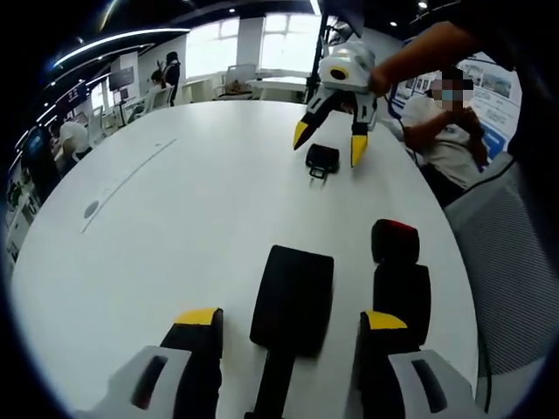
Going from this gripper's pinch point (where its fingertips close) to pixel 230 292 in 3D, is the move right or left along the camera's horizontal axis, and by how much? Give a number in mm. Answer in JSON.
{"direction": "left", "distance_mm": 52}

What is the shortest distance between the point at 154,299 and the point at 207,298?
0.055 meters

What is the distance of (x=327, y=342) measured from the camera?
12.2cm

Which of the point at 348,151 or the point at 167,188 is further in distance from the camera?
the point at 348,151

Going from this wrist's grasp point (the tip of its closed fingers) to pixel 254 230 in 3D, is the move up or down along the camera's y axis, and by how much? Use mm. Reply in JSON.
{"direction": "up", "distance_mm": 51}

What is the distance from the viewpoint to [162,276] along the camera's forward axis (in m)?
0.143

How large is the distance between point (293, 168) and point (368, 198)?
0.123 m

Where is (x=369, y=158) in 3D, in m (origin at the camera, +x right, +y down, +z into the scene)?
(0.168, -0.135, 0.340)

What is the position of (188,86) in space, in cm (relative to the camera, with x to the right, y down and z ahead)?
(-213.0, -292.2, 270.5)

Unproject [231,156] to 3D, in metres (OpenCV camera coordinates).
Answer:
(-0.096, -0.114, 0.292)

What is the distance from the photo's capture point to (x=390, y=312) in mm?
114

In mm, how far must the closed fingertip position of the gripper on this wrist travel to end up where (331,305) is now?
45

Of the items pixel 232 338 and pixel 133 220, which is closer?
pixel 232 338

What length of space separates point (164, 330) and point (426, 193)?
17.34 inches

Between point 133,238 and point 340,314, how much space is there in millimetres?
238

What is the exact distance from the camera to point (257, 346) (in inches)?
4.57

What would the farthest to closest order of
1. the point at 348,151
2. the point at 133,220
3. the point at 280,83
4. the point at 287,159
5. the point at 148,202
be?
the point at 280,83
the point at 348,151
the point at 287,159
the point at 148,202
the point at 133,220

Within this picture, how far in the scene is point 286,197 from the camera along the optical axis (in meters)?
0.230

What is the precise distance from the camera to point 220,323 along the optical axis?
10.1cm

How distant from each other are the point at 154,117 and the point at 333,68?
2.487ft

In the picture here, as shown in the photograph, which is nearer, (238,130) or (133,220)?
(133,220)

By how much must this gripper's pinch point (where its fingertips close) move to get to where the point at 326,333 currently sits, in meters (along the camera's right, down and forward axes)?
(0.027, 0.029, 0.012)

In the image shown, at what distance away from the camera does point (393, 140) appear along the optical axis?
18.72 inches

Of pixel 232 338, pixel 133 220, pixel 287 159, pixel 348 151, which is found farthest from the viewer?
pixel 348 151

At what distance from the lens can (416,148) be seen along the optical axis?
709mm

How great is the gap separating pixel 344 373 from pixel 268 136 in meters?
0.404

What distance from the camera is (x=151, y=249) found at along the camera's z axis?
15.9cm
